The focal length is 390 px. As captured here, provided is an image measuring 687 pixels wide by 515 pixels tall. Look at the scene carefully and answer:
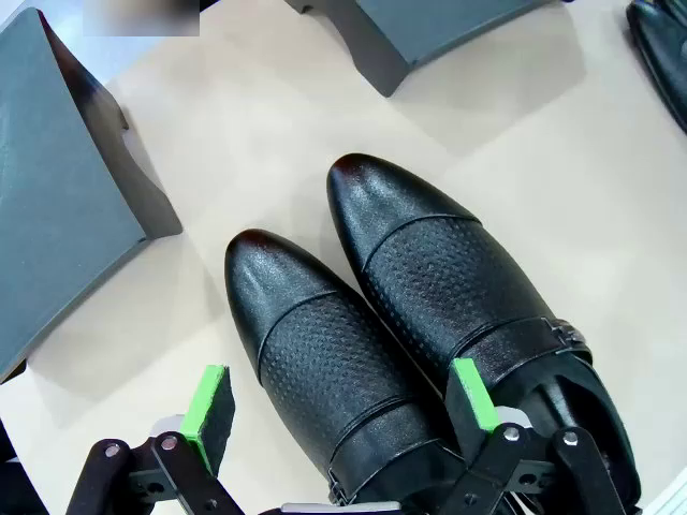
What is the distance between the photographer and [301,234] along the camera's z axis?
0.263m

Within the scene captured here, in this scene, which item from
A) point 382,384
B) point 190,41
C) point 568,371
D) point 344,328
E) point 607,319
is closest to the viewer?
point 568,371

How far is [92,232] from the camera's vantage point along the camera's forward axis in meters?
0.207

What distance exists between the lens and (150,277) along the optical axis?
0.887 feet

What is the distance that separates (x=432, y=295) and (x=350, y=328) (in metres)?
0.045

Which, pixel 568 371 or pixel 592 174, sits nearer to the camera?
pixel 568 371

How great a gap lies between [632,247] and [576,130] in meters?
0.100

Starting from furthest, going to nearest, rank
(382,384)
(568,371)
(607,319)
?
1. (607,319)
2. (382,384)
3. (568,371)

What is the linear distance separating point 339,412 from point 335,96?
0.721ft

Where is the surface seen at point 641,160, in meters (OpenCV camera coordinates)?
(0.244, -0.084, 0.244)

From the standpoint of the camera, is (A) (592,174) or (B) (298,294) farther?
(A) (592,174)

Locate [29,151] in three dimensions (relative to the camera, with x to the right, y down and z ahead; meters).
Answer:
(-0.218, -0.078, 0.200)

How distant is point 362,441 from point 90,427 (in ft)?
0.823

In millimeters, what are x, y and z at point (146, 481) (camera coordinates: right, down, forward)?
(-57, 63, 91)

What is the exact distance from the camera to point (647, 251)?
0.236 meters

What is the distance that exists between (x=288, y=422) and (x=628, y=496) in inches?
7.54

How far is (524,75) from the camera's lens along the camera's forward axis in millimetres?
263

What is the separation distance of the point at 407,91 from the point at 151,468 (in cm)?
27.8

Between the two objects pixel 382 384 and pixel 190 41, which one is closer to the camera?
pixel 382 384

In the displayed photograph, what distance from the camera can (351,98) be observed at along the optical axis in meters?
0.273

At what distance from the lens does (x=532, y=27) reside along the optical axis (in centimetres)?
26.8

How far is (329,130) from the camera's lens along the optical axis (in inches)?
10.68

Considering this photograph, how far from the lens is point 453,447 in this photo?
5.88 inches
